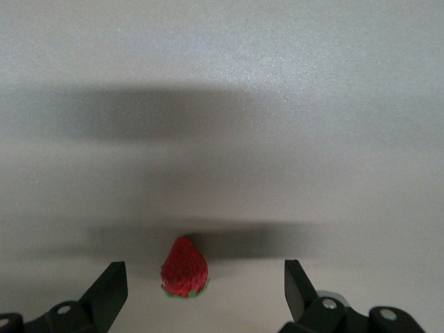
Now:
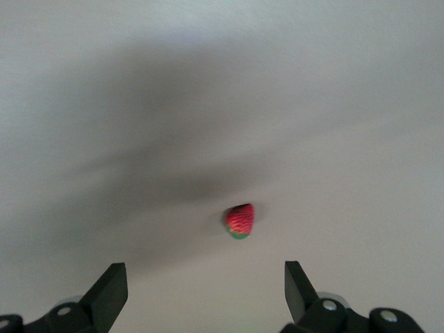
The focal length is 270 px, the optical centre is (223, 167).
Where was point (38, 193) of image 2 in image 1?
[2, 234]
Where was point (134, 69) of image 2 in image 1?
[219, 130]
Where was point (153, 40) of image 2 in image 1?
[262, 106]
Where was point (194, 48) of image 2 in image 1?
[307, 135]
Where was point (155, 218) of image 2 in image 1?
[149, 322]
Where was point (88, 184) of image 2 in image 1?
[80, 247]
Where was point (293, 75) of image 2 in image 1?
[407, 210]
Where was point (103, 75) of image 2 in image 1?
[175, 121]
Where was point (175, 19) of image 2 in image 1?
[302, 92]
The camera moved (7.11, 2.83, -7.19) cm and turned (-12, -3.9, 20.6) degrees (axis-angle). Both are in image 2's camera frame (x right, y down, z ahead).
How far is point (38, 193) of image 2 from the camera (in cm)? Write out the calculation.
Same point in image 1: (2, 234)
Lens distortion: small
Without the rotation = (2, 234) rotated by (12, 3.9, -20.6) degrees = (65, 238)
Shift in y = 238 - 193 = 45 px
Pixels from centre = 238 - 167 = 71 px
Depth = (focal length * move down - pixels from centre * move ahead) / shift = (270 * 2.83 - 71 * (-7.19)) / 45 = (764.1 - (-510.49)) / 45 = 1274.59 / 45 = 28.3 cm
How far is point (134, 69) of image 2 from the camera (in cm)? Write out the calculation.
Same point in image 1: (219, 130)
Lens distortion: small
Without the rotation = (219, 130) rotated by (12, 3.9, -20.6) degrees = (213, 72)
Shift in x = 213 - 134 = 79 px
Pixels from centre = 213 - 223 = -10 px
Depth = (focal length * move right - pixels from centre * move ahead) / shift = (270 * 7.11 - (-10) * (-7.19)) / 79 = (1919.7 - 71.9) / 79 = 1847.8 / 79 = 23.4 cm
